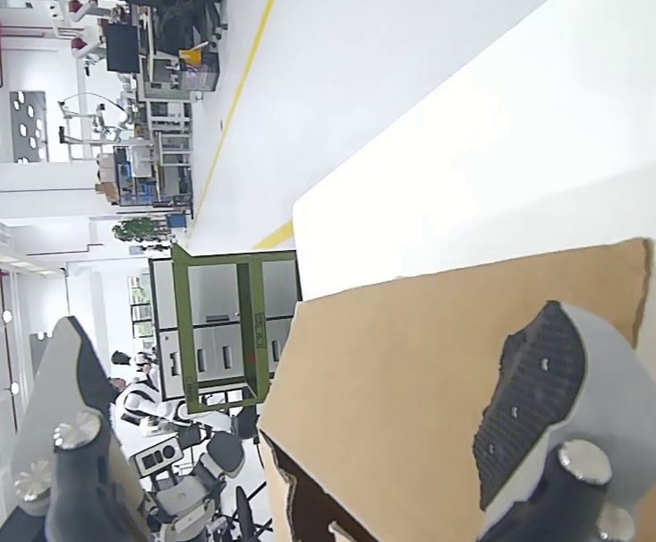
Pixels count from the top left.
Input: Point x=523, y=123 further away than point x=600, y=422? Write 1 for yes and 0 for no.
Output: 1
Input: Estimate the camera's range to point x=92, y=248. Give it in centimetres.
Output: Roughly 623.5 cm from the viewpoint.
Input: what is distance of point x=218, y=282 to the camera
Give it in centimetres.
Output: The camera is 189.6 cm from point x=218, y=282.
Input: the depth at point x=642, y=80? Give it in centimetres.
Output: Estimated at 21.6 cm.
